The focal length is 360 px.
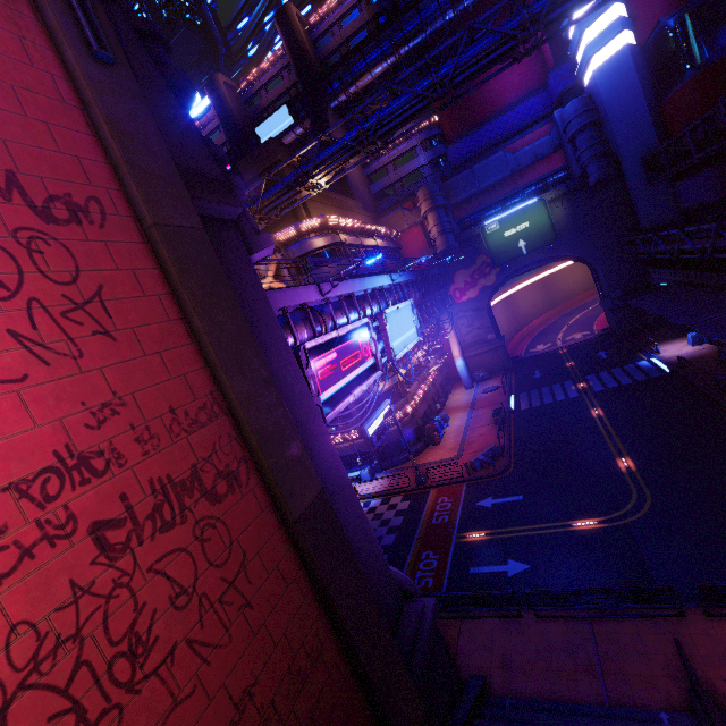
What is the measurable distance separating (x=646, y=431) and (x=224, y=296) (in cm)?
2708

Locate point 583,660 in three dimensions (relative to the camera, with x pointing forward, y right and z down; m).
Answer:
(12.34, 7.50, 10.12)

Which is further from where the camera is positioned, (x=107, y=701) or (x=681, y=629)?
(x=681, y=629)

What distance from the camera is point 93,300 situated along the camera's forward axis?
219 inches

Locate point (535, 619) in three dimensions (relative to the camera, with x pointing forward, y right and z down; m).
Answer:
(14.36, 6.84, 10.16)

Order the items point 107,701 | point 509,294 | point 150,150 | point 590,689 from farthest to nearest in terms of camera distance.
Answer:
1. point 509,294
2. point 590,689
3. point 150,150
4. point 107,701

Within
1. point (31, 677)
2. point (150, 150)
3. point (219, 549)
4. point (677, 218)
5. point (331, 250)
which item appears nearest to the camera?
point (31, 677)

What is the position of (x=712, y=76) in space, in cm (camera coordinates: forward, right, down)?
(2798, 2698, -2208)

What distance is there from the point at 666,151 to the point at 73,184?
43.3 meters

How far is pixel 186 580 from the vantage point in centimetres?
543

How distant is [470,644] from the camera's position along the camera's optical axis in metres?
14.5

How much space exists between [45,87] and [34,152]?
4.75 feet

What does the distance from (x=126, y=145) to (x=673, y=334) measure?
46.6 metres

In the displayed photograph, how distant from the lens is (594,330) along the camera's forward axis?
49.7 m

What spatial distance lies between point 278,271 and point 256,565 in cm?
2750

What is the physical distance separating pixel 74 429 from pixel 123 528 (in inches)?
58.4

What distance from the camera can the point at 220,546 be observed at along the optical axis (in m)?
6.07

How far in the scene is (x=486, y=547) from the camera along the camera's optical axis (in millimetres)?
19469

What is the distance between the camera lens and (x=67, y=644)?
4.11 metres

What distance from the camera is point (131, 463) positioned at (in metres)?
5.28

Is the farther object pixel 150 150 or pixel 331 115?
pixel 331 115

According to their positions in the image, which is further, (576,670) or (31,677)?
(576,670)

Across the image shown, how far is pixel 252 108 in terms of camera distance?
6169 cm
